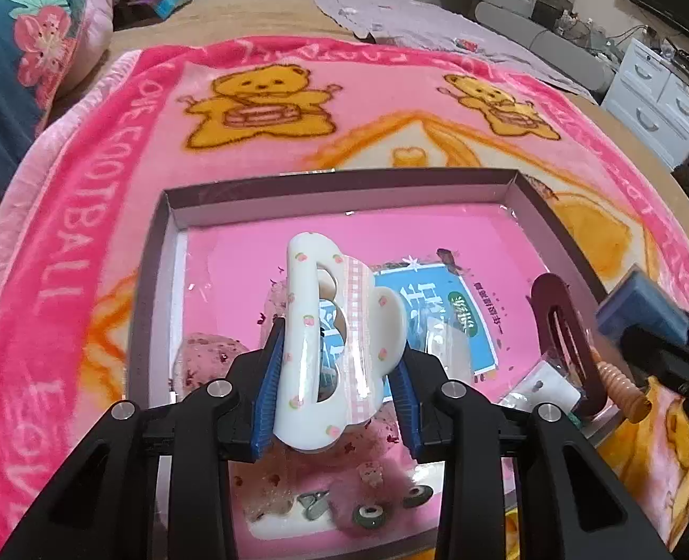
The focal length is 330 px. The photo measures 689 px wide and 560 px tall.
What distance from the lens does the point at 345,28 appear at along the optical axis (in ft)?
2.019

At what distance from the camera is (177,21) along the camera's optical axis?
0.633 m

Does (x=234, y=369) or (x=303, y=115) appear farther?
(x=303, y=115)

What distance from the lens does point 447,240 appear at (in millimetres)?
246

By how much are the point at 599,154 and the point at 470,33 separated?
0.691 metres

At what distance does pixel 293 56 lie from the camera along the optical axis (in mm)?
421

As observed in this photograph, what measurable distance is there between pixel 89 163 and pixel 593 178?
64.3 cm

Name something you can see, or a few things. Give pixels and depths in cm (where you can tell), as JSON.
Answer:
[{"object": "blue card", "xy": [436, 304]}, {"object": "open box lid tray", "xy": [336, 188], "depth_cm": 23.4}, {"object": "dark red hair clip", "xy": [561, 326], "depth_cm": 19.0}, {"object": "pink spotted scrunchie", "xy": [208, 357], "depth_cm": 12.9}, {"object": "pink teddy-bear blanket", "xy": [71, 241], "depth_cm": 20.1}]

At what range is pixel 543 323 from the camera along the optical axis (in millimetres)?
202

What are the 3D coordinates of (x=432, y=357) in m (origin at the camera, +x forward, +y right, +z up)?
(0.097, 0.027, -0.024)

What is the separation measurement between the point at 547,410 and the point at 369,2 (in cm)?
136.8

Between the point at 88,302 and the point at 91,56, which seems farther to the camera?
the point at 91,56

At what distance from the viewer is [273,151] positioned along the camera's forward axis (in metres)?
0.283

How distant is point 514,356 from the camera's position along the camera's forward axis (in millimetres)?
193

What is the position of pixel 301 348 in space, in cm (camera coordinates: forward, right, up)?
(9.5, -1.3, -2.1)

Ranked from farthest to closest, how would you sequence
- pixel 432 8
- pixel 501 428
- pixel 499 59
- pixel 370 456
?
pixel 432 8 → pixel 499 59 → pixel 370 456 → pixel 501 428

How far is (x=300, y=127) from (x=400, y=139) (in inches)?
4.18

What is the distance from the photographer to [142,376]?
0.135 m
